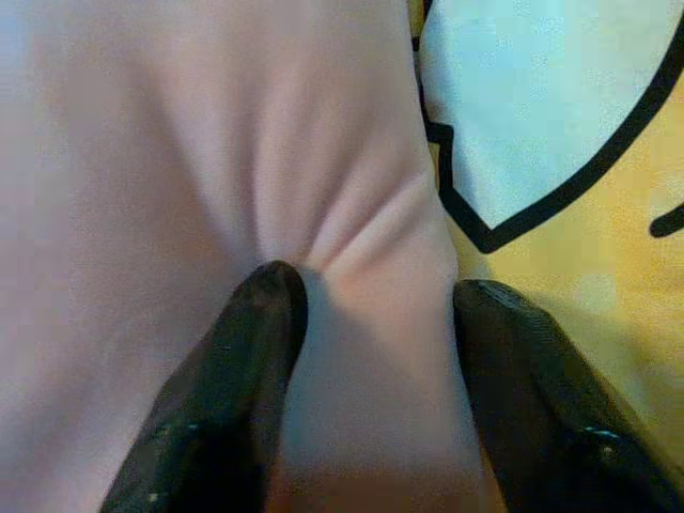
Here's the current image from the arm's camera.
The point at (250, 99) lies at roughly 0.10 m from the camera.
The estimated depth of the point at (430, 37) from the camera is 0.13 m.
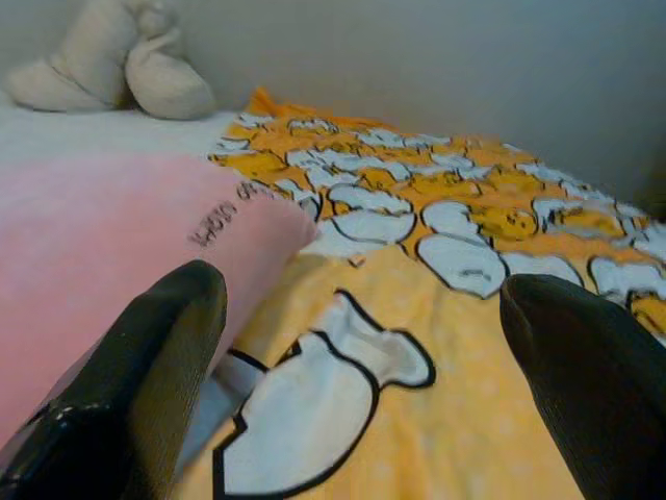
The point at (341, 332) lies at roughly 0.31 m from the camera.
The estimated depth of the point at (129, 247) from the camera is 0.24 m.
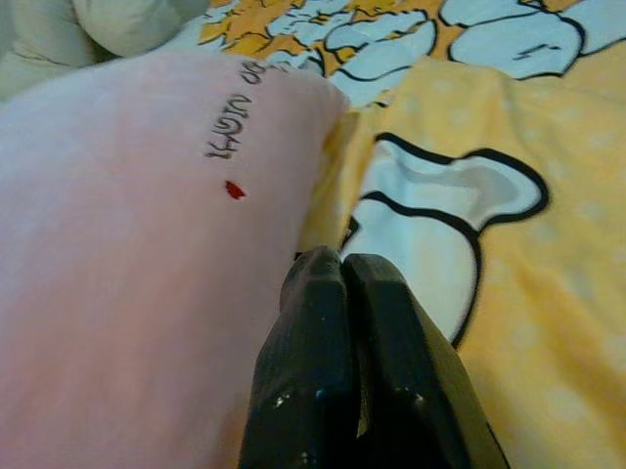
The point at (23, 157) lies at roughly 0.19 m from the camera.
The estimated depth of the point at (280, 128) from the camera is 0.24 m.
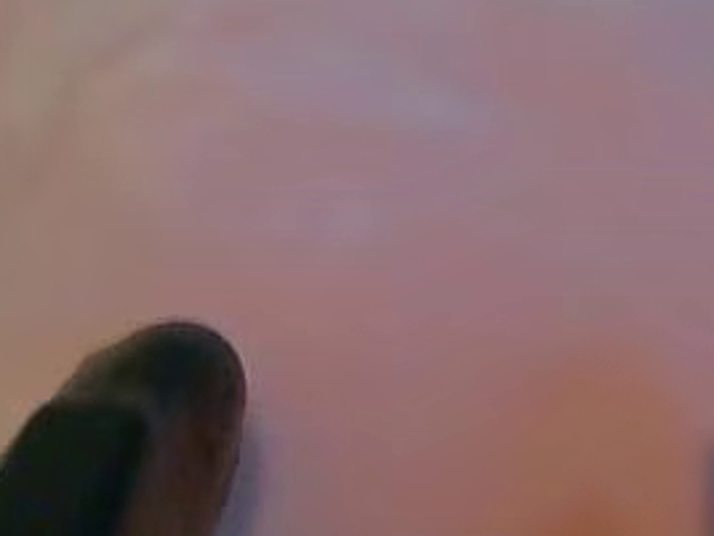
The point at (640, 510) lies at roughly 0.12 m from the camera.
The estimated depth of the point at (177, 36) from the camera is 0.18 m.
